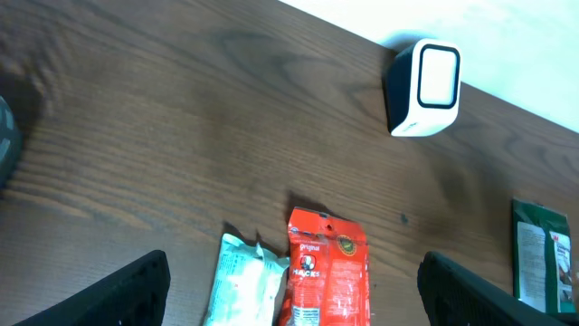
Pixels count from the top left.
the green packet at column 250, row 266 z distance from camera (centimeters): 31.8
jaw tips to the larger red snack packet at column 327, row 300 forward along the gripper's pointing direction (centimeters): 16.0
L/R of the larger red snack packet at column 327, row 300 w.r.t. gripper: right
